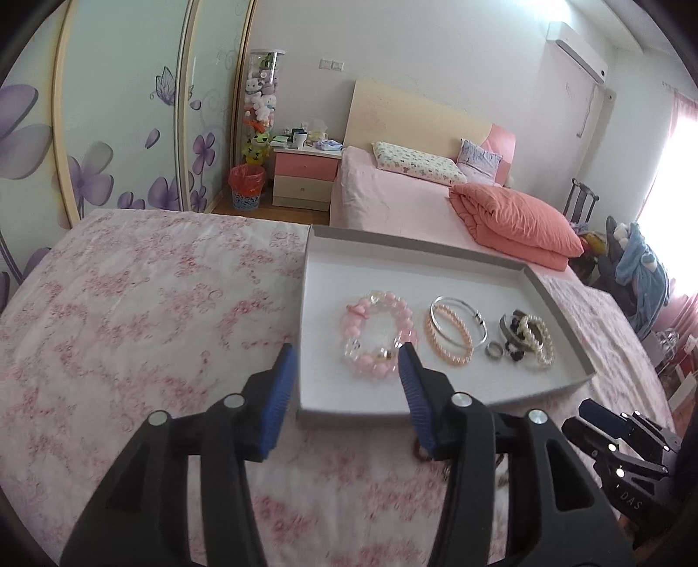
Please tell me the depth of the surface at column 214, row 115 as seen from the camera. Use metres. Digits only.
1.312
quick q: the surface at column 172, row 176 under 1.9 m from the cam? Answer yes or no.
Yes
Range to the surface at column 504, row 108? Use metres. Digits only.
1.650
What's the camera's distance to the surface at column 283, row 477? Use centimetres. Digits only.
13.1
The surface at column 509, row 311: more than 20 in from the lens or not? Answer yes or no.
No
